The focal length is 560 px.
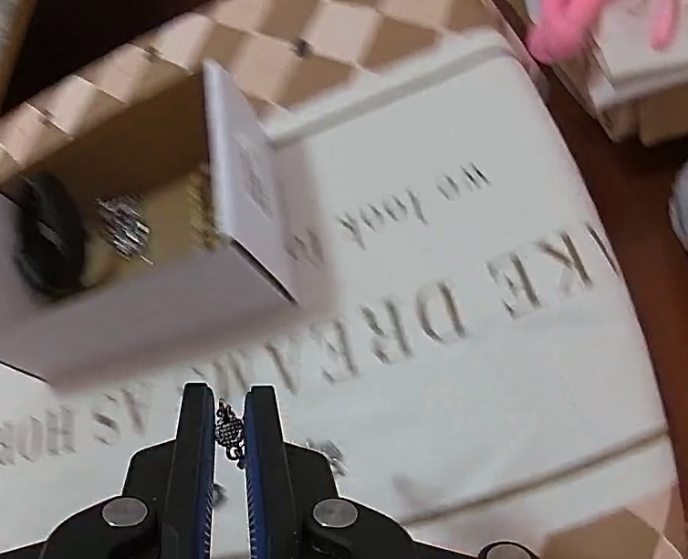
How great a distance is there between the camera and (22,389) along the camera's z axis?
32.3cm

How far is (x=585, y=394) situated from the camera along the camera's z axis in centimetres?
22.4

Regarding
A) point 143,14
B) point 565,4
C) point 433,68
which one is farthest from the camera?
point 143,14

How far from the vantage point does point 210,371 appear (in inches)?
11.28

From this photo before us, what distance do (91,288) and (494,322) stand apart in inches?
9.70

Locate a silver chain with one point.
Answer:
(229, 431)

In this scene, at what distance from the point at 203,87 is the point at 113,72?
200mm

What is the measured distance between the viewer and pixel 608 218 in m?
0.707

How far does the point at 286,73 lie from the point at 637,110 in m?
0.491

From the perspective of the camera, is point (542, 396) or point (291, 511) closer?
point (291, 511)

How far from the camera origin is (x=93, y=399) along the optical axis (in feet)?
0.991

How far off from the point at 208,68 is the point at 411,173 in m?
0.122

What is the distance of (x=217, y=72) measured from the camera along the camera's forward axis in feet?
0.906

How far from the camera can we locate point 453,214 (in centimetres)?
27.9

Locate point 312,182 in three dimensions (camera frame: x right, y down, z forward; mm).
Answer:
(-17, -55, 316)

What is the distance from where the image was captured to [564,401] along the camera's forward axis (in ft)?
0.741

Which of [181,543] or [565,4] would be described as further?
[565,4]

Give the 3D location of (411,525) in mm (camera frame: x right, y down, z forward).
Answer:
(32, 104, 224)
